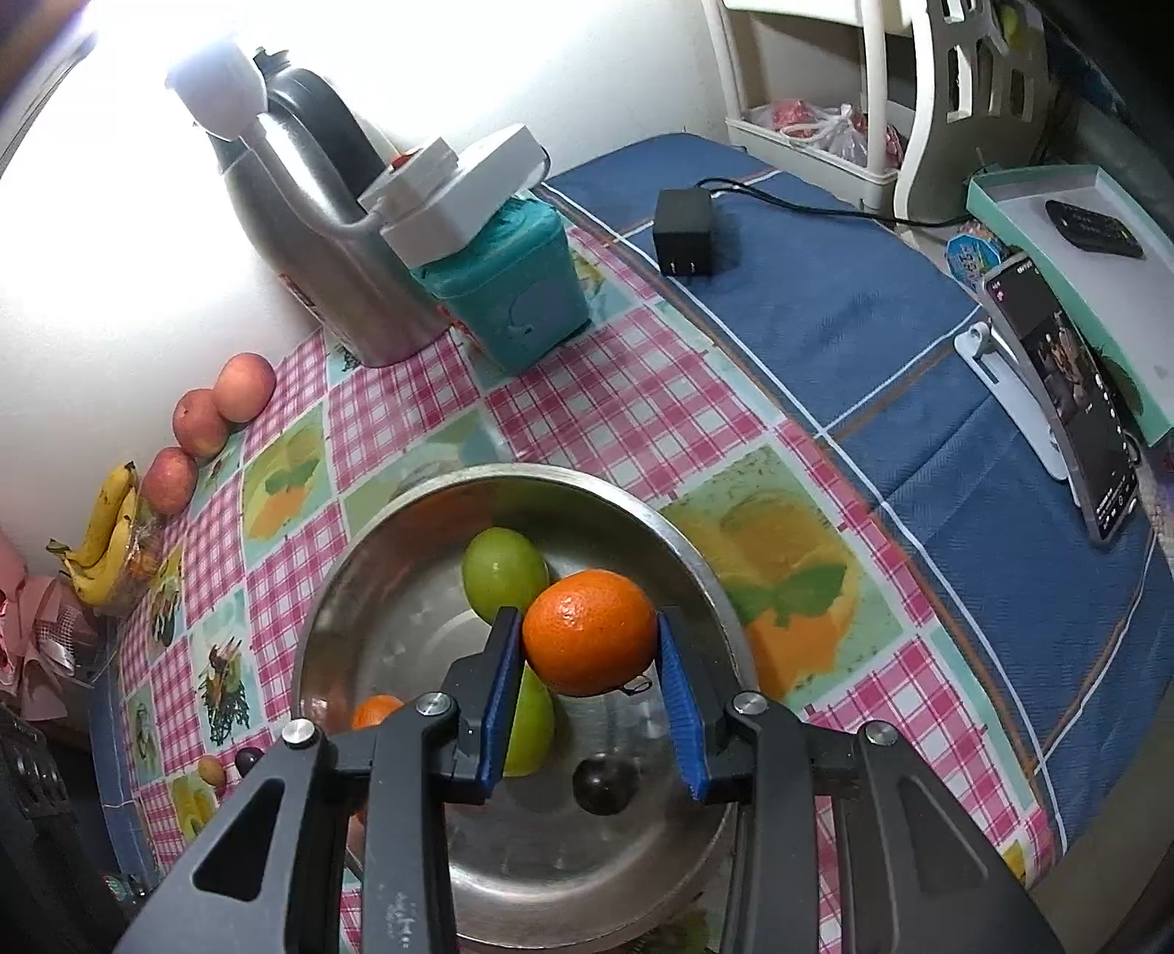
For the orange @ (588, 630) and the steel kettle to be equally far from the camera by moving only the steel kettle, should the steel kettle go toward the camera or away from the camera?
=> Toward the camera
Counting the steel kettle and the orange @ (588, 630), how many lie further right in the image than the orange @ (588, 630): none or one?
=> None
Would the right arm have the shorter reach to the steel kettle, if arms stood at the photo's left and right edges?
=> No
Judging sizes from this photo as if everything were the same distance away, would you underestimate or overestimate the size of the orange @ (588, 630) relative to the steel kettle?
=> Overestimate
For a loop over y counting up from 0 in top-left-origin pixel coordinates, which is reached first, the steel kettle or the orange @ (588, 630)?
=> The steel kettle
